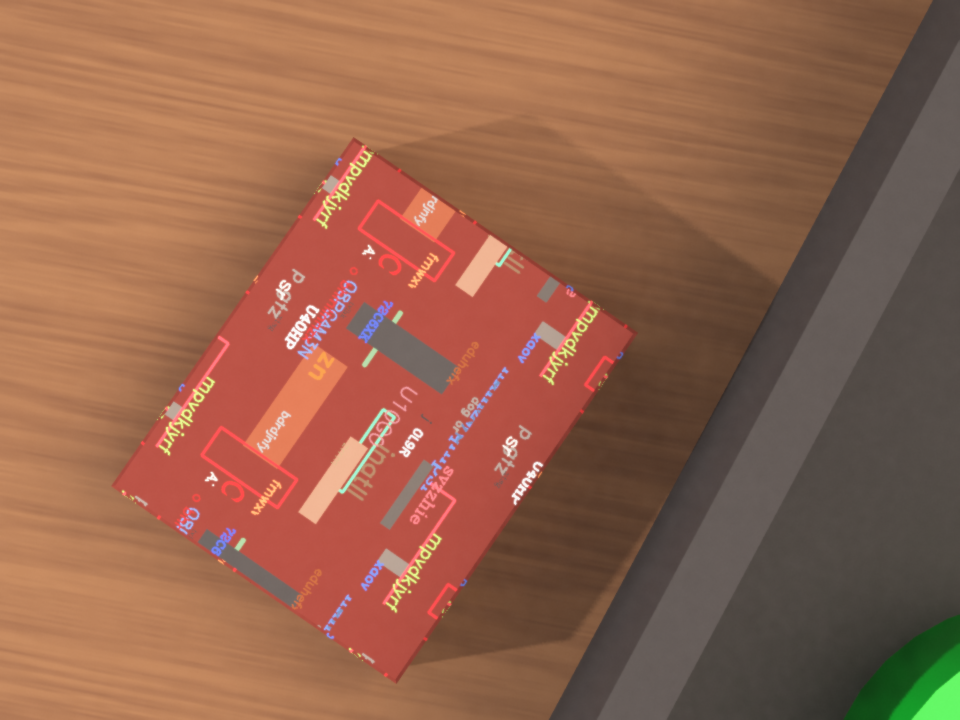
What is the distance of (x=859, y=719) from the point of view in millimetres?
422

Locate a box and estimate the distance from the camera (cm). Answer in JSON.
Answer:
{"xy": [374, 410], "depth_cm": 41.1}

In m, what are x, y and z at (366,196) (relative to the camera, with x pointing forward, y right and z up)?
(0.412, -0.024, 0.035)

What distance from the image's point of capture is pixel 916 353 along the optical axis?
1.433 ft

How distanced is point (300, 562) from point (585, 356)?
2.94 inches

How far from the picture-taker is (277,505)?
41.0 centimetres

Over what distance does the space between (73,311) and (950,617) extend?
21.0 centimetres

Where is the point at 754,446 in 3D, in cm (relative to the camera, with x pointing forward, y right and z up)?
(36.4, 5.2, -1.6)

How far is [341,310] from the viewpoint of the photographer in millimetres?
411

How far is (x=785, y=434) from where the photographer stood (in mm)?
364

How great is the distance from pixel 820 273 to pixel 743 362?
51 millimetres

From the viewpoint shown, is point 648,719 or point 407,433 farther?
point 407,433

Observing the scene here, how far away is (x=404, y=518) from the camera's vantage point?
0.41 metres

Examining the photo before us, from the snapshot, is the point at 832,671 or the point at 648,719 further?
the point at 832,671

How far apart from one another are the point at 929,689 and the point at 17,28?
0.25 m

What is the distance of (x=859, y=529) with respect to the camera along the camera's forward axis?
0.44 meters

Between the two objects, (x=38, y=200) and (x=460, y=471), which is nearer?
(x=460, y=471)

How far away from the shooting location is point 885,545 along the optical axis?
0.44 metres
